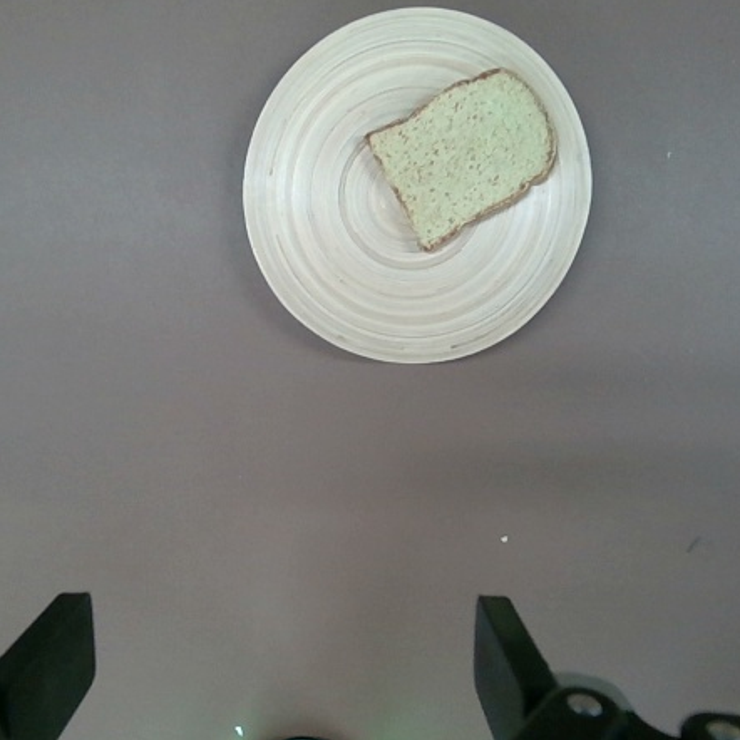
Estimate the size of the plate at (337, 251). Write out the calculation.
Real size ≈ 30.8 cm
Opposite edges: (361, 353), (473, 16)
Size in pixels = sqrt((473 - 361)^2 + (353 - 16)^2) = 355 px
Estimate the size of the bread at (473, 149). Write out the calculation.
Real size ≈ 14.3 cm
Opposite edges: (395, 195), (544, 109)
Size in pixels = sqrt((544 - 395)^2 + (195 - 109)^2) = 172 px
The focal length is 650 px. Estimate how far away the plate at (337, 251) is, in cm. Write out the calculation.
Distance = focal length * real size / size in pixels = 650 * 30.8 / 355 = 56.4 cm
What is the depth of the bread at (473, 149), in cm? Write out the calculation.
Distance = focal length * real size / size in pixels = 650 * 14.3 / 172 = 54.0 cm
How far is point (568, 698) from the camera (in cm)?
10.7
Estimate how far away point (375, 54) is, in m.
0.563
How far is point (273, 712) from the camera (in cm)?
70.0
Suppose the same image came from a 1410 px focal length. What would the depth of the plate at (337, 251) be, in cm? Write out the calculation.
Distance = focal length * real size / size in pixels = 1410 * 30.8 / 355 = 122.3 cm
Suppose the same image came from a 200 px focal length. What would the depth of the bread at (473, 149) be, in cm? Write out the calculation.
Distance = focal length * real size / size in pixels = 200 * 14.3 / 172 = 16.6 cm
